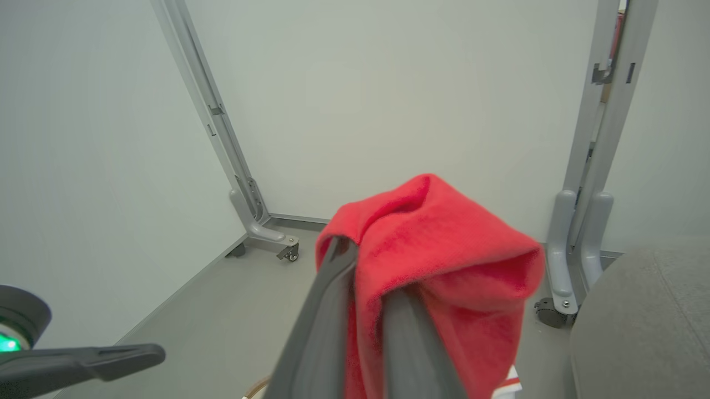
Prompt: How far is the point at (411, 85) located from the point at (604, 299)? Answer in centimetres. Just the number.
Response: 52.3

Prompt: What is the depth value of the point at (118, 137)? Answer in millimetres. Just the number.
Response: 615

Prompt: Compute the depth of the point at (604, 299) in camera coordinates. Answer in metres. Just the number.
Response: 0.355

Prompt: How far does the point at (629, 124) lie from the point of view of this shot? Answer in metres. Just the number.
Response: 0.498

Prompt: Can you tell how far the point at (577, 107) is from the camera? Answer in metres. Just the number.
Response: 0.521

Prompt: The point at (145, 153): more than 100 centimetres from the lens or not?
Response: no

